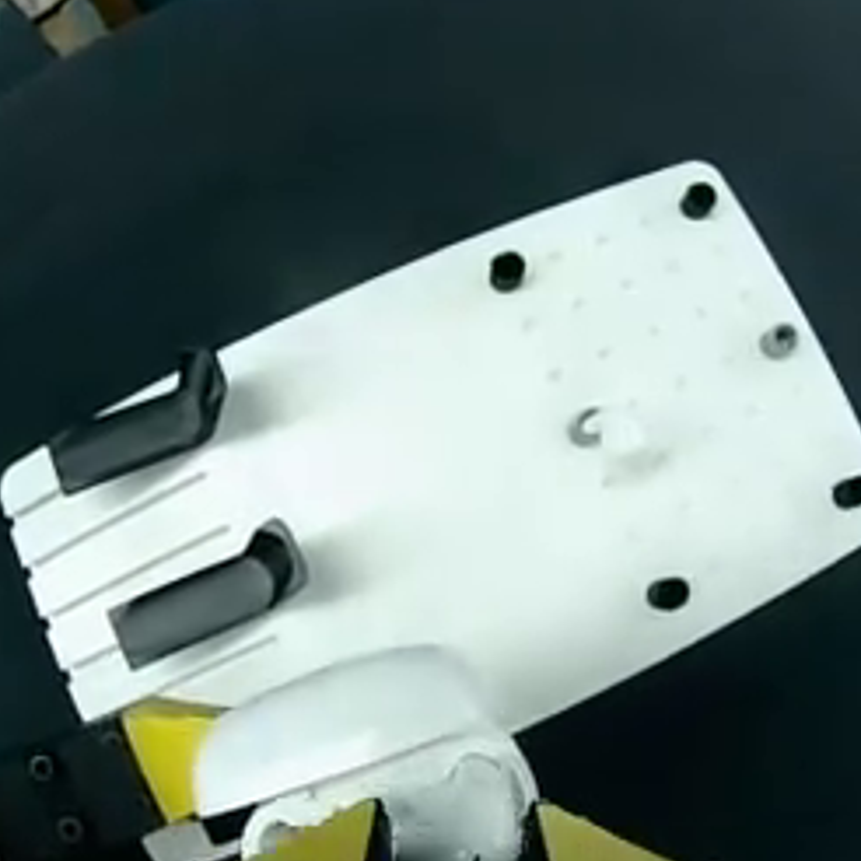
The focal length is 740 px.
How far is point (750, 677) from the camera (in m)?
0.244
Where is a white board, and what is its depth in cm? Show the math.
Location: (400, 418)
Opposite edges: (346, 296), (538, 720)
Apparent size = √((538 - 346)² + (720 - 296)²) = 465 px
Actual size ≈ 15.8 cm
Depth = focal length · actual size / apparent size = 740 · 15.8 / 465 = 25.1 cm
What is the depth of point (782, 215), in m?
0.259
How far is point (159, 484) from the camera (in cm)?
23.8
